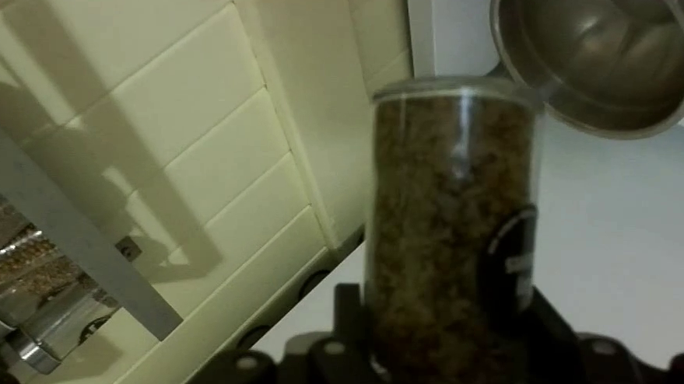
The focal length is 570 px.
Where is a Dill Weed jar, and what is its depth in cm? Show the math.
Location: (450, 228)
Endpoints: (366, 257), (531, 266)
Size in pixels = √((531 − 366)² + (266 − 257)²) = 165 px
True size ≈ 4.1 cm
Distance = focal length × true size ÷ size in pixels = 570 × 4.1 ÷ 165 = 14.2 cm
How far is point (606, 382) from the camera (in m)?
0.11
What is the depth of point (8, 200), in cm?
32.8
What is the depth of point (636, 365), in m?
0.12
